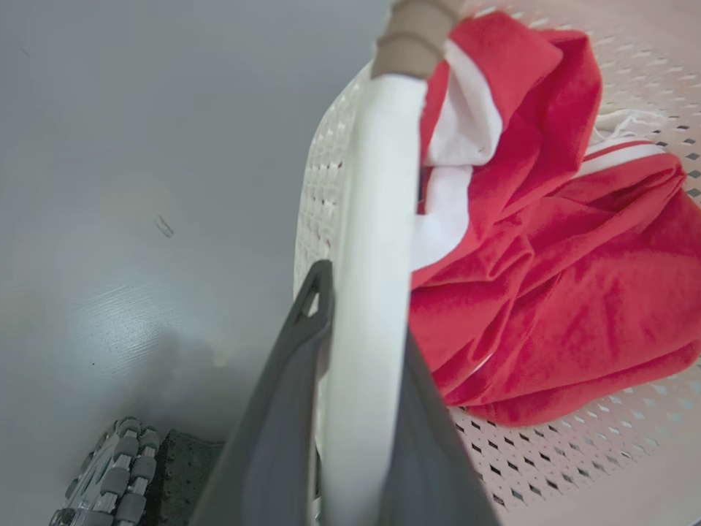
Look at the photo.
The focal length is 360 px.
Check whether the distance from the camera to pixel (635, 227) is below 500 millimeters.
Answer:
yes
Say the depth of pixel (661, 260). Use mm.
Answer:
approx. 211 millimeters
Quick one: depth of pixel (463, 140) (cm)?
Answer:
approx. 11.8 centimeters
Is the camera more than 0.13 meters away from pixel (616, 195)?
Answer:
yes
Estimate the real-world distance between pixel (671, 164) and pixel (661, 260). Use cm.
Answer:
approx. 5.6 centimeters
